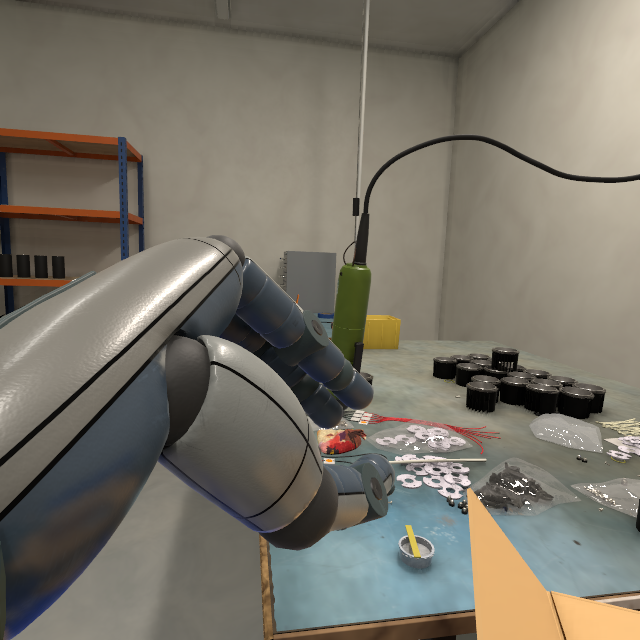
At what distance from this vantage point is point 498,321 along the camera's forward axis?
2682 millimetres

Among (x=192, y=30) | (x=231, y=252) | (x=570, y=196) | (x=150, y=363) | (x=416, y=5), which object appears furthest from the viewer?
(x=192, y=30)

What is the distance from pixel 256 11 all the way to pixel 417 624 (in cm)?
329.5

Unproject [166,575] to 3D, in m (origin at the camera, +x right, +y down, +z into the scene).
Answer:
(-0.537, 0.894, 1.477)

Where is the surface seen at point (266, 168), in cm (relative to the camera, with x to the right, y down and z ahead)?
(-39.3, -111.4, 310.5)

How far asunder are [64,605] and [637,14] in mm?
3063

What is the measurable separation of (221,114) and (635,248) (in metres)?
2.638

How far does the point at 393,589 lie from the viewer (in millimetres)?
448

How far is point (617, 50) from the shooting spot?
1842 mm

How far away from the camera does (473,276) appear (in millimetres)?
2984

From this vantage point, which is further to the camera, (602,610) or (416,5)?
(416,5)

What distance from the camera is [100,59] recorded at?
2.830m

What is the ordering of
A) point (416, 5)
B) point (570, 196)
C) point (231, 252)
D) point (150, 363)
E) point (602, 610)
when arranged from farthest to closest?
point (416, 5), point (570, 196), point (602, 610), point (231, 252), point (150, 363)

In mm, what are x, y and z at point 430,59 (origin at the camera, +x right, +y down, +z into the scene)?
(837, -1974, 3199)

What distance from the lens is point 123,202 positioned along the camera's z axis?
2542 millimetres

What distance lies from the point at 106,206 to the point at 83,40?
1.072 m

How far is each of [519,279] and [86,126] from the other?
9.801 ft

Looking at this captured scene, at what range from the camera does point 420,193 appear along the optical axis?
3.327 meters

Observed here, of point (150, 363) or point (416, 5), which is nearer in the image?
point (150, 363)

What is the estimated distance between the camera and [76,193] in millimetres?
2914

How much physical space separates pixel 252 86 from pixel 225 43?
12.76 inches

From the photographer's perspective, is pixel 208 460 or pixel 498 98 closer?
pixel 208 460

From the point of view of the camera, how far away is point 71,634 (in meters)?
1.234
